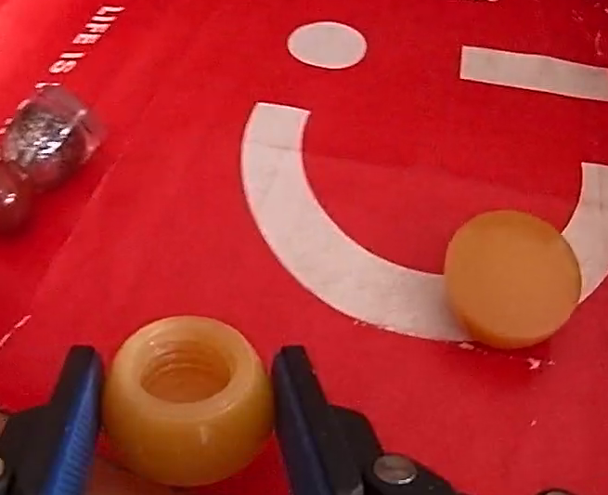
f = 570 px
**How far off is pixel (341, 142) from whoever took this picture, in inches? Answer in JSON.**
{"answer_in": 7.6}

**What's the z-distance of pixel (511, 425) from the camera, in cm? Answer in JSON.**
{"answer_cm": 13.5}

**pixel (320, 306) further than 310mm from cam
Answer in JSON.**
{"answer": false}

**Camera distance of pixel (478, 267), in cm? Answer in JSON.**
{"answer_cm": 14.2}

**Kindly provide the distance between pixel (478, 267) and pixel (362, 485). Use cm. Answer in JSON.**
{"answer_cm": 7.8}

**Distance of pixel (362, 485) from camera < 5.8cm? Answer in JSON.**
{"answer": false}

